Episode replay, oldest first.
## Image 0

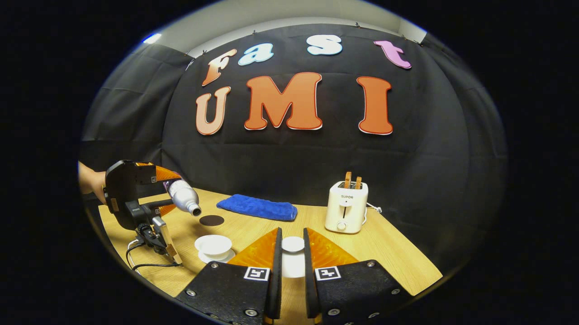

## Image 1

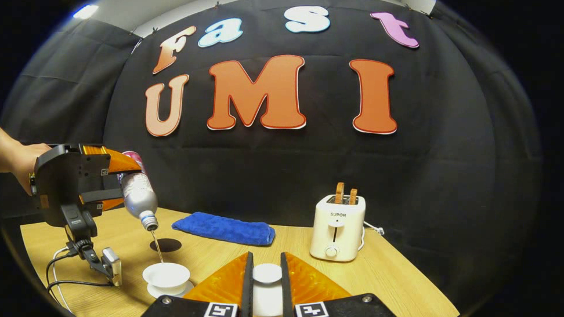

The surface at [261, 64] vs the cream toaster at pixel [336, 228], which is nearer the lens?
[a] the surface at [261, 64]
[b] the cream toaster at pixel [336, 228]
b
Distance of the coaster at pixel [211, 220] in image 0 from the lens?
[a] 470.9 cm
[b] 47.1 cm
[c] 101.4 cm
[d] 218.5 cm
b
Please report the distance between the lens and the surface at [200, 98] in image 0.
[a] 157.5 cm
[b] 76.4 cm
b
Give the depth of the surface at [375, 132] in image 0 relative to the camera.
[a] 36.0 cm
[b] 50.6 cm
b
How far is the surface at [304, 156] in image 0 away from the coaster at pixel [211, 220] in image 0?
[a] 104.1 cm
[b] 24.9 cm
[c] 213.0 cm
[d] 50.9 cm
d
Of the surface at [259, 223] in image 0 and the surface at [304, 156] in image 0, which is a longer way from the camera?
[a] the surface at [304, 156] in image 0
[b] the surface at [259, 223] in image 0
a
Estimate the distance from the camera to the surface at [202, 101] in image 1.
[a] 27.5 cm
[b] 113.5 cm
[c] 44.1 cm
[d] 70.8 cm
d
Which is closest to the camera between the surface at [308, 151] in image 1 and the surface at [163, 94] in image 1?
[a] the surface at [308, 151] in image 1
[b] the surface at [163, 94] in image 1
a
